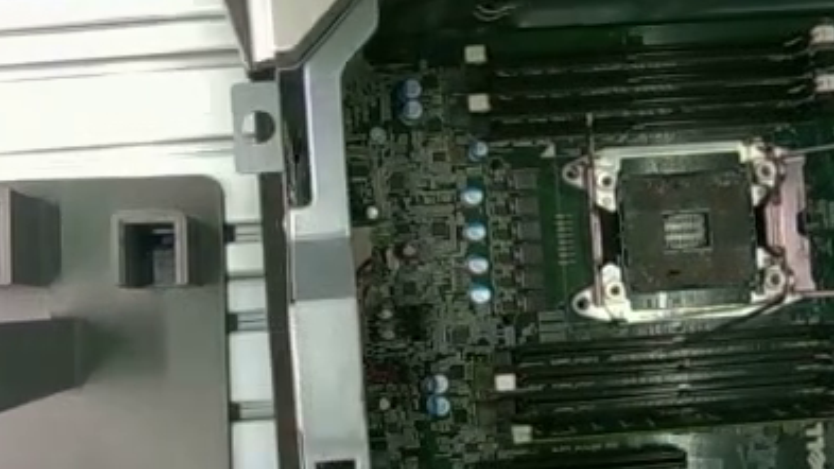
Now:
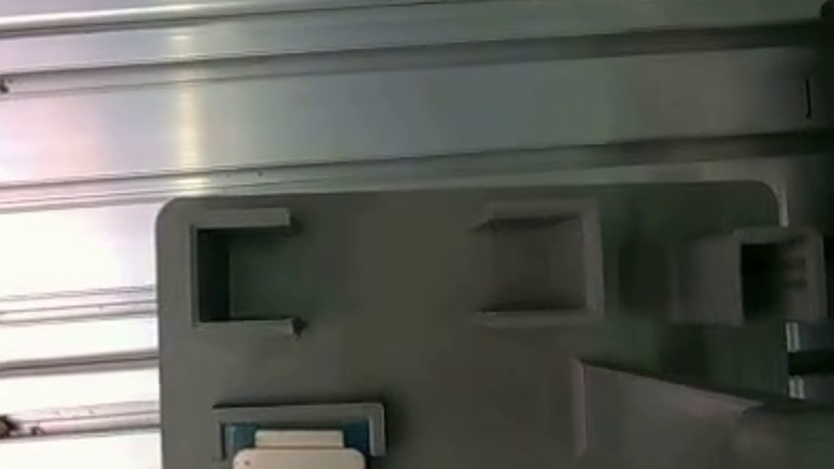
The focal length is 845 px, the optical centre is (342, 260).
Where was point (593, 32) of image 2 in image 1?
[80, 58]
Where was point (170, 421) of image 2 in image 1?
out of view
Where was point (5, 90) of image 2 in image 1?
out of view
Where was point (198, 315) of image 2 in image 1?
out of view
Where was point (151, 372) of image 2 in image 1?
out of view
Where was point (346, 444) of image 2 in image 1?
out of view
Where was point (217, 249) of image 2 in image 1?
out of view
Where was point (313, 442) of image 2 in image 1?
out of view
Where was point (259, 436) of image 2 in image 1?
out of view
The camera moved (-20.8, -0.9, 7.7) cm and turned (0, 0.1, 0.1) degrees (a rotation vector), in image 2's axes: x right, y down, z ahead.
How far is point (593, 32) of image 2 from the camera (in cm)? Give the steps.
Match in image 1: (80, 58)
Lens distortion: small
With the camera's turn undone = (80, 58) rotated by (0, -0.1, -0.1) degrees = (78, 58)
Shift in x = 78 − 593 = -515 px
Pixels from centre = 78 − 342 = -264 px
Depth = (focal length × move right − pixels from centre × move ahead) ÷ shift = (845 × (-20.8) − (-264) × 7.7) ÷ (-515) = (-17576 − (-2032.8)) ÷ (-515) = -15543.2 ÷ (-515) = 30.2 cm
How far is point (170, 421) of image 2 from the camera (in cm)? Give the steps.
Match in image 1: out of view, so can't triangulate
Depth by eye ≈ 28.4 cm
